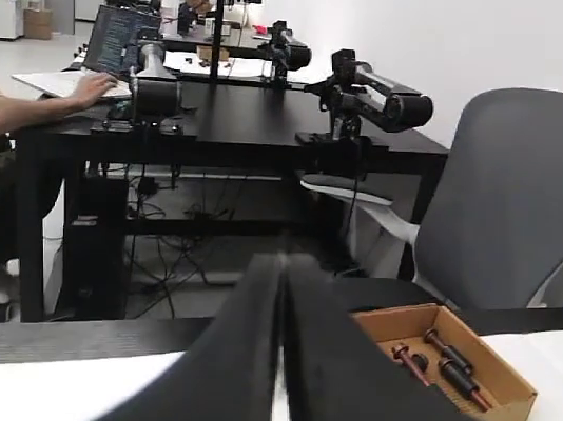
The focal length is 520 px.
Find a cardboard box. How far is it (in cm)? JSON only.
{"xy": [393, 326], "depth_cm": 62.0}
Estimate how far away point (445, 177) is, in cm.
131.2
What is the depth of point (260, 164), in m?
1.373
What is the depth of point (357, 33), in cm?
205.3
